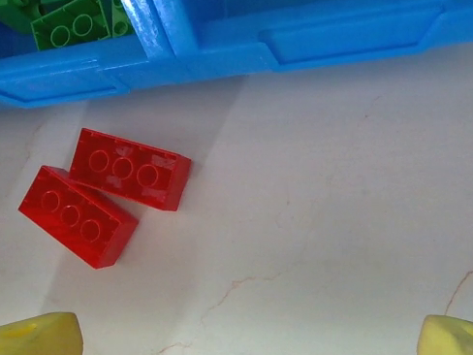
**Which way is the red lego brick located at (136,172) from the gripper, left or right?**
left

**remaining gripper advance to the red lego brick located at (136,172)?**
roughly 12.6 cm

